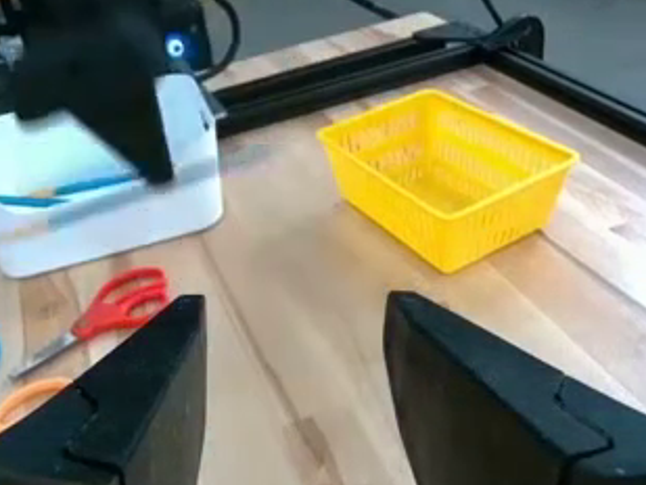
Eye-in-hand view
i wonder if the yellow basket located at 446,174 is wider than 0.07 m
Yes.

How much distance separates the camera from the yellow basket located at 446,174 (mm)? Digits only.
540

